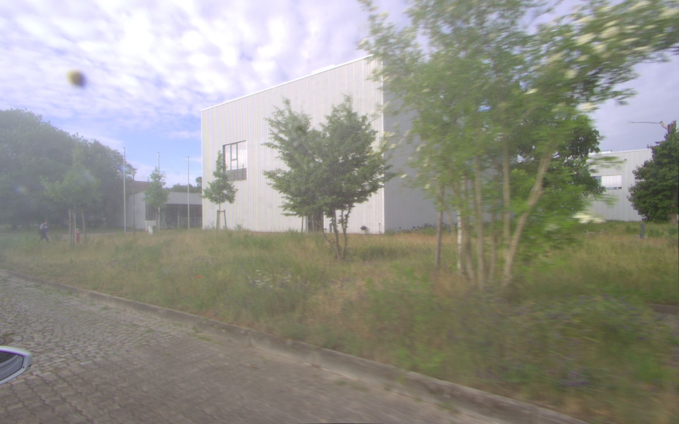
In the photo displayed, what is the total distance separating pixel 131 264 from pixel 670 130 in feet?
191

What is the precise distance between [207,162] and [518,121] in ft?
139

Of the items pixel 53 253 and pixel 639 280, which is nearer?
pixel 639 280

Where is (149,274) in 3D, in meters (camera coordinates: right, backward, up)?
(-4.20, -7.65, -1.19)

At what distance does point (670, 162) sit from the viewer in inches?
1617

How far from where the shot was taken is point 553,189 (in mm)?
3560

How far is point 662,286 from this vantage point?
577 cm

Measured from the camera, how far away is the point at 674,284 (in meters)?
5.70

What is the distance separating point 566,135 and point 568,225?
0.84 m

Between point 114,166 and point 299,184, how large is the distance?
63681 mm

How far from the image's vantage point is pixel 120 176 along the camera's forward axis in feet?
180

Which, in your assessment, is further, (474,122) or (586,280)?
(586,280)

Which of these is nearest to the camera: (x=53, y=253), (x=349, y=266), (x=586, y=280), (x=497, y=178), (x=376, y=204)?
(x=497, y=178)

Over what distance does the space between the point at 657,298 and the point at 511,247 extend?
3.47 metres

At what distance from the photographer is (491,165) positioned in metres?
4.26

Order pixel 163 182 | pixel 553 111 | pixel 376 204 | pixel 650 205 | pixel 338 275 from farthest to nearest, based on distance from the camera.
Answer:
pixel 650 205
pixel 163 182
pixel 376 204
pixel 338 275
pixel 553 111

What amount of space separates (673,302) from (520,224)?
11.1 feet

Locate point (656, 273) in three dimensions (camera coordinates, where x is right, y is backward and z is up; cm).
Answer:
(584, -642, -98)

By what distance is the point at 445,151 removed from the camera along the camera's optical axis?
4.74m

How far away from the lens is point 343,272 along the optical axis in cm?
698

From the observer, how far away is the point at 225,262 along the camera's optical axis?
702 cm

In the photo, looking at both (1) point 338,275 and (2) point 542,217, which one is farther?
(1) point 338,275

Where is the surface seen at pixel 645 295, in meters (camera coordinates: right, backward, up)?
(4.76, -5.41, -1.16)
